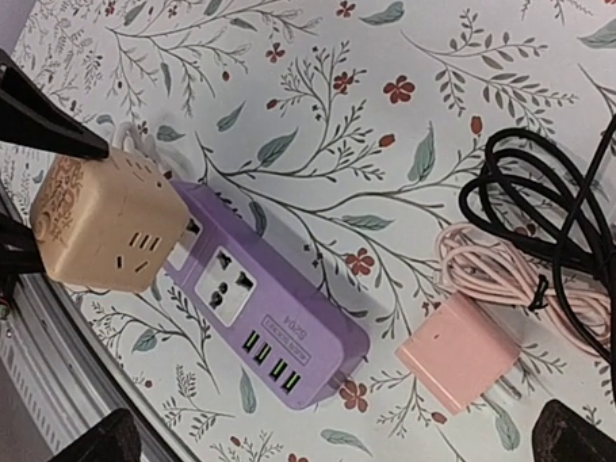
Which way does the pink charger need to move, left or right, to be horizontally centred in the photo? Left
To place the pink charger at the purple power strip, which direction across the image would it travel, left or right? Left
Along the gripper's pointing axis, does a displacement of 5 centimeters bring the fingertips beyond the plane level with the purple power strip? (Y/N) N
